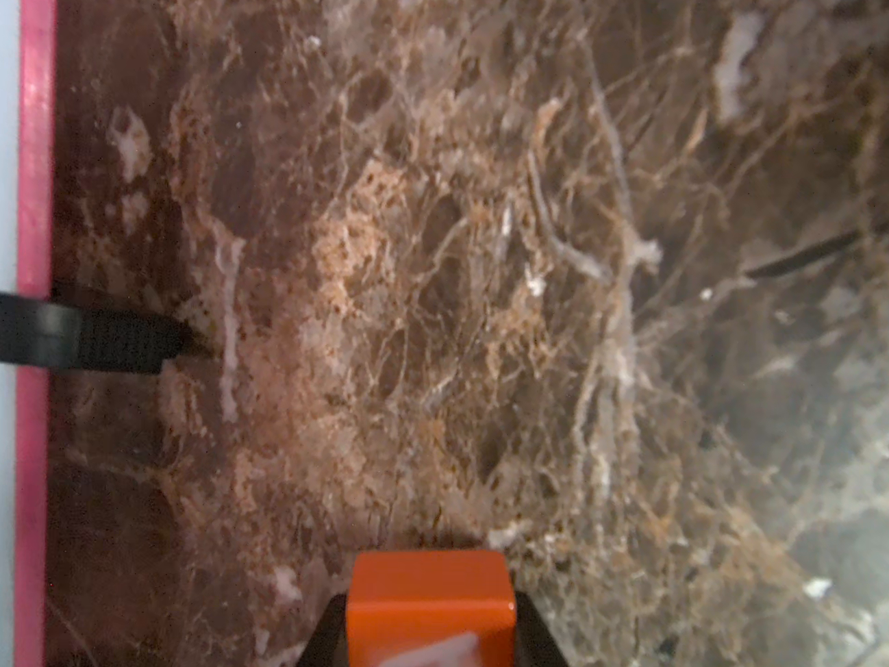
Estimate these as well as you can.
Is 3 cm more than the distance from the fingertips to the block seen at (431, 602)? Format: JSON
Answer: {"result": true}
